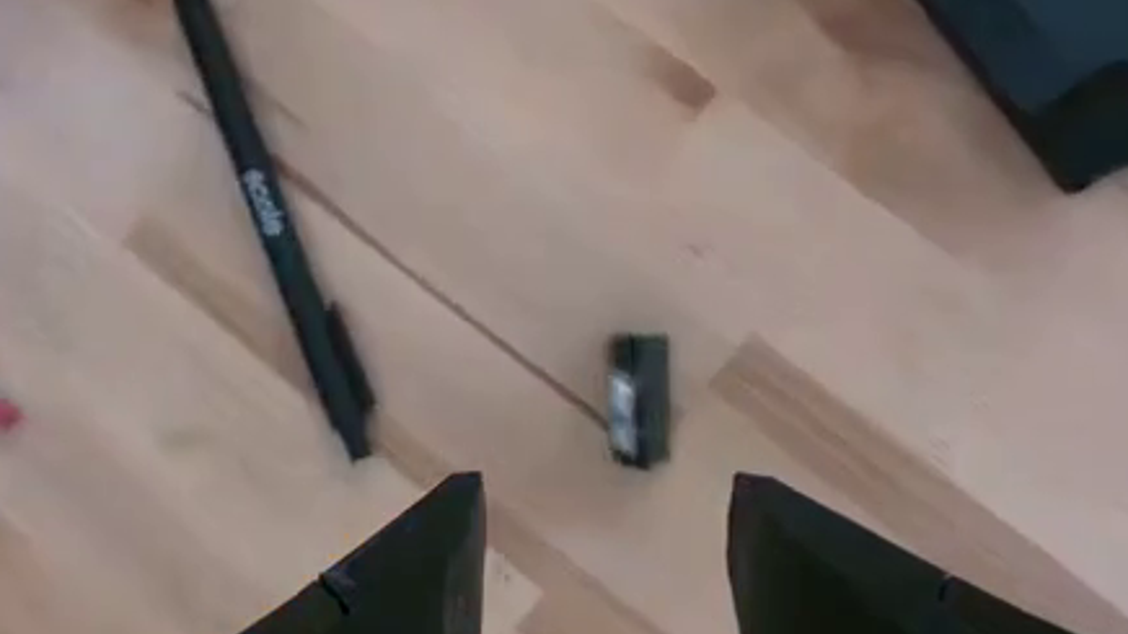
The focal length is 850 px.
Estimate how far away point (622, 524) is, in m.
0.221
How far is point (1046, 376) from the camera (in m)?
0.205
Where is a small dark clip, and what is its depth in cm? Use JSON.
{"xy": [640, 397], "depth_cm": 21.3}
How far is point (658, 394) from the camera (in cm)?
21.6
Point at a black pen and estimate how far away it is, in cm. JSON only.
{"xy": [270, 208], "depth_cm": 22.4}
